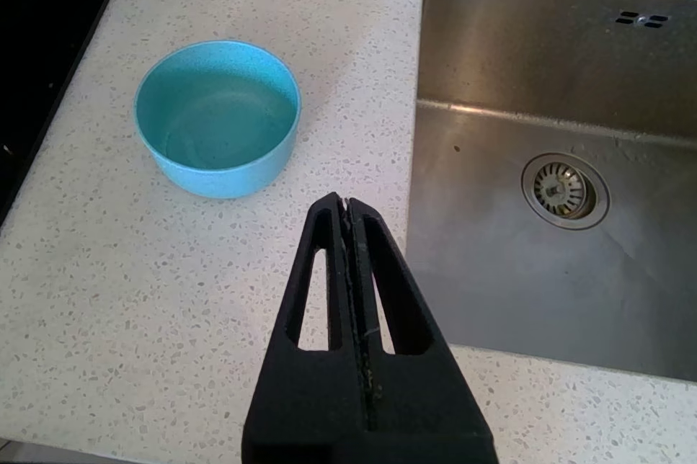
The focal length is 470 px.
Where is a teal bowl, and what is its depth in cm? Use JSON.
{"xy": [216, 98], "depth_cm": 38.5}
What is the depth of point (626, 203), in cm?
52.9
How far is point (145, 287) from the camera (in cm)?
33.3
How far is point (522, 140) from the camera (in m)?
0.564
